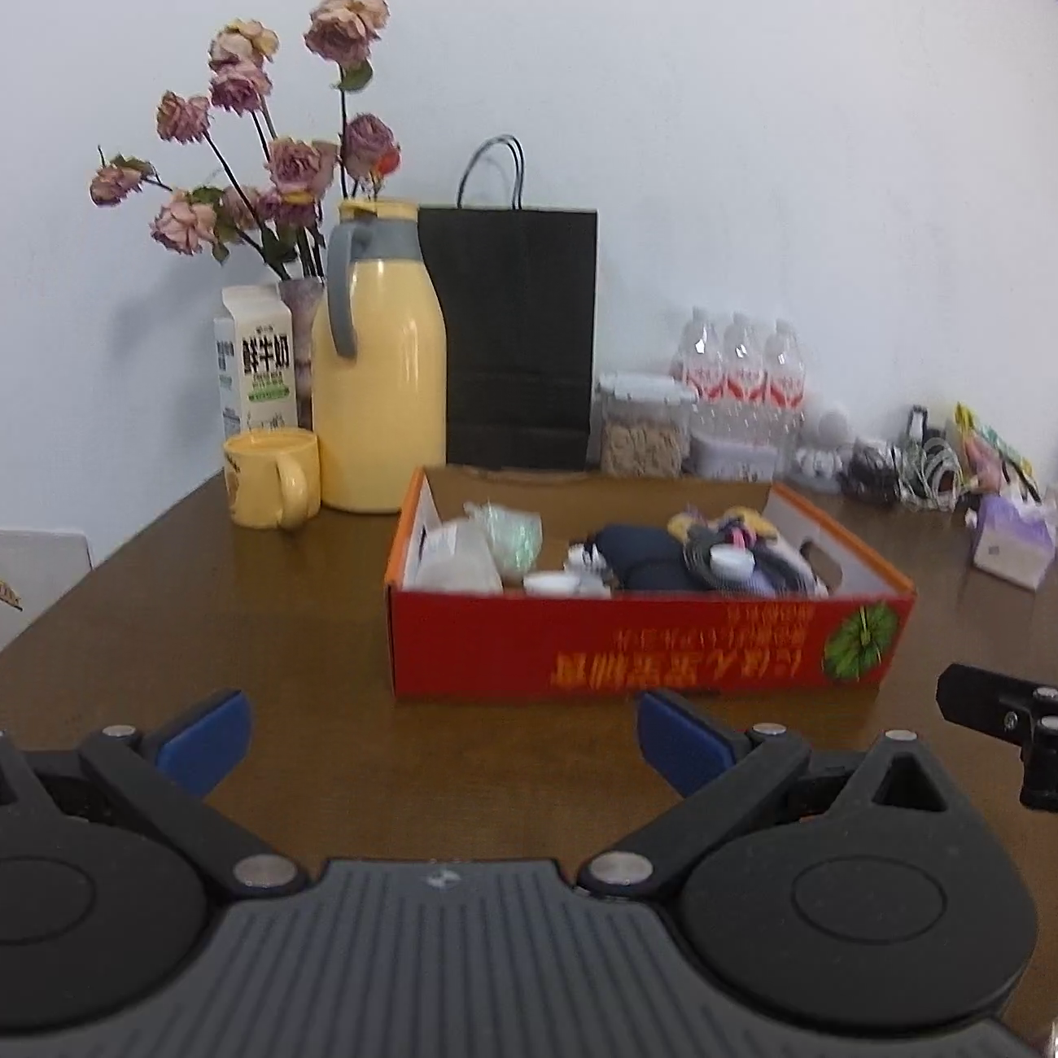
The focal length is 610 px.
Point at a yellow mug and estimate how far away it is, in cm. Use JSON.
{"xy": [270, 468], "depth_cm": 54.1}
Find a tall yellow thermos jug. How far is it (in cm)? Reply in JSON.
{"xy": [378, 336], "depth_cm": 54.5}
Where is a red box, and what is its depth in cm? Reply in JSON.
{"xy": [510, 644], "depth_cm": 31.3}
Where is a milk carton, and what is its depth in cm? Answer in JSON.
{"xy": [252, 339], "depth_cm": 62.6}
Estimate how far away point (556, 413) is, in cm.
70.0
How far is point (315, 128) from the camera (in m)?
0.678
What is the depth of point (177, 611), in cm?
42.0
